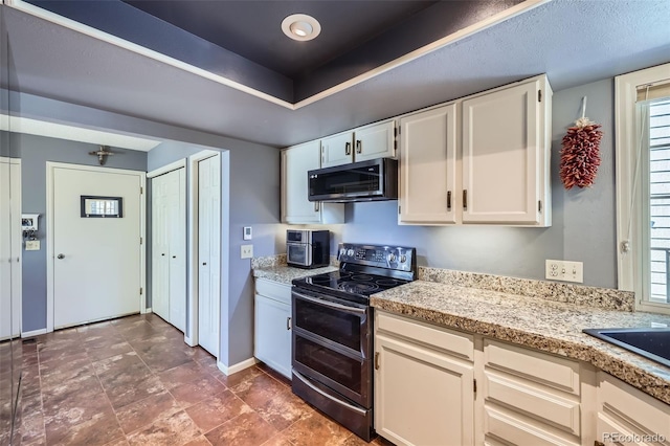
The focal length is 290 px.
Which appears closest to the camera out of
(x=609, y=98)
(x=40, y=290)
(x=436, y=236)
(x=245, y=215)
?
(x=609, y=98)

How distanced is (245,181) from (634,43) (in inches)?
100

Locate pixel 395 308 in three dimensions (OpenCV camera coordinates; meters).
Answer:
(0.33, 0.47, 1.58)

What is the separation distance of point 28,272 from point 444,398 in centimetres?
450

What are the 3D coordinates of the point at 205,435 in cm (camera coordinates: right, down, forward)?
(-82, 134, 181)

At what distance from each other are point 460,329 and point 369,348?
1.87 ft

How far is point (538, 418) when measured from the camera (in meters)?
1.17

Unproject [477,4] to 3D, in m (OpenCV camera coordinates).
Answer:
(0.54, -0.83, 1.08)

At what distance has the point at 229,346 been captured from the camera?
100 inches

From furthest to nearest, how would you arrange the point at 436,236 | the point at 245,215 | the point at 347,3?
the point at 245,215 → the point at 436,236 → the point at 347,3

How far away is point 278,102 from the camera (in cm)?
176

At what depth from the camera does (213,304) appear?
2.83 m

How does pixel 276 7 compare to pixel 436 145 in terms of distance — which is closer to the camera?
pixel 276 7

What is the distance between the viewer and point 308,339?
205cm

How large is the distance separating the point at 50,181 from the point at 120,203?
724mm

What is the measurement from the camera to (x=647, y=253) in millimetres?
1389

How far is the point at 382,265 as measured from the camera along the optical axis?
7.45ft

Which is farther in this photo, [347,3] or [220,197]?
[220,197]

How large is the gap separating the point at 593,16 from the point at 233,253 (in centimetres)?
258

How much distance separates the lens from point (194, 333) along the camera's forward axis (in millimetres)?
3080

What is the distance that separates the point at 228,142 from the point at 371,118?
4.20 feet

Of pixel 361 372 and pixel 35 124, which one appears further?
pixel 35 124

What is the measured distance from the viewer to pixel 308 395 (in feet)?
6.79
